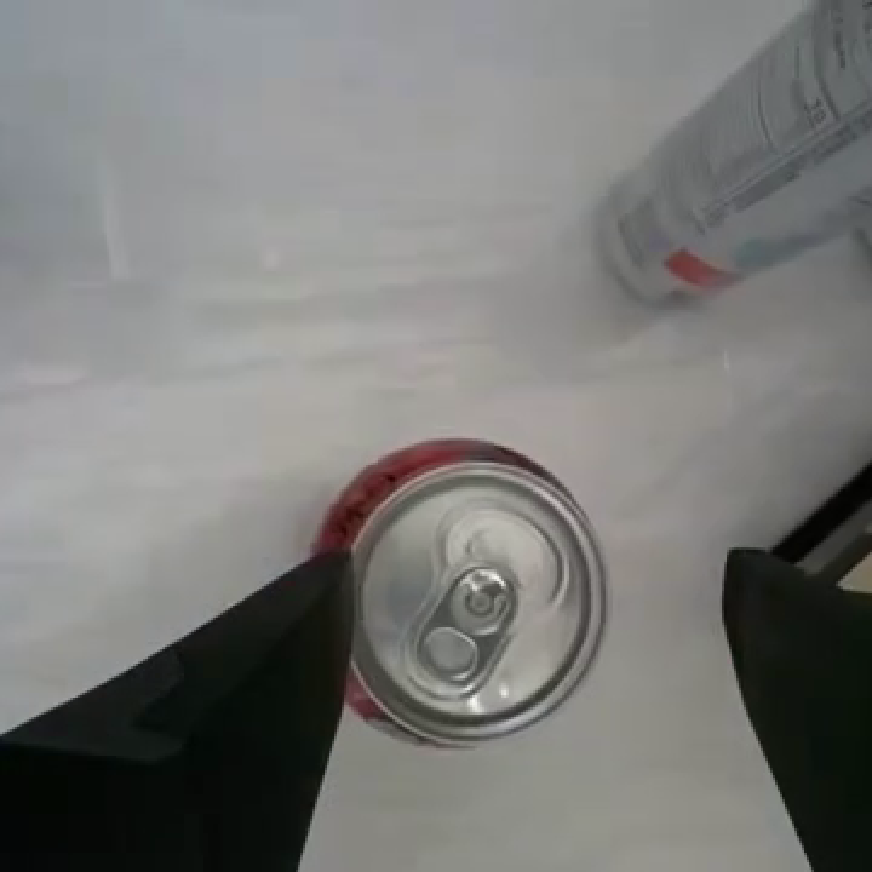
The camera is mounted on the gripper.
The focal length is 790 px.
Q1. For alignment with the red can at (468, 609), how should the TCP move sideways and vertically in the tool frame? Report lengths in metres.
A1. 0.009 left, 0.024 down

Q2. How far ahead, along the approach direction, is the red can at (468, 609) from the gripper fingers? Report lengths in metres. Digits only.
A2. 0.031

